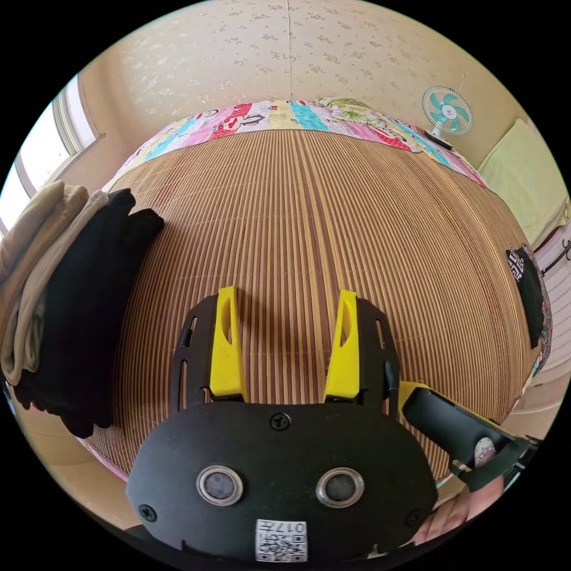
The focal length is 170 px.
**Along the viewing direction, how far away is the bamboo mat @ x=310, y=226? Report lengths in centimetres. Digits only.**
22.2

**Checking: how far is the point at x=417, y=225 from my camera right now? Report lengths in centimetres. Digits only.**
22.7

**The point at x=422, y=179 farther than the point at x=171, y=241 by? Report lengths in centimetres. Digits only.**
7.5

**Could you work out the distance between the point at x=422, y=179 and the bamboo mat @ x=310, y=226? Report lengths in centimetres. Digits only.**
38.8

**Say how far the point at x=171, y=241 is from the point at x=205, y=159. Report lengths in centimetres. Digits only.**
28.9

